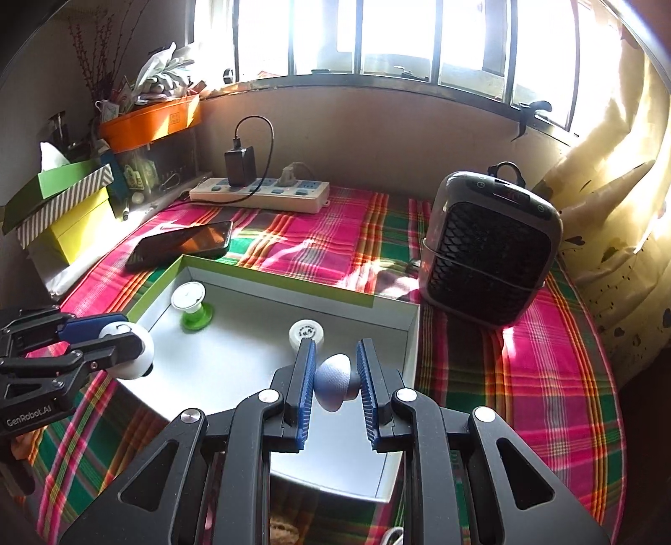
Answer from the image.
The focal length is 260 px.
[request] From the camera's point of view, is the point at <446, 123> or the grey-blue knob @ <335, 385> farther away?
[reply] point at <446, 123>
[request] camera distance: the point at <495, 314> less than the point at <221, 255>? True or false?
[reply] True.
[request] Tell me if the point at <239, 264> is nearer to the camera than 20cm. True or false?
[reply] False.
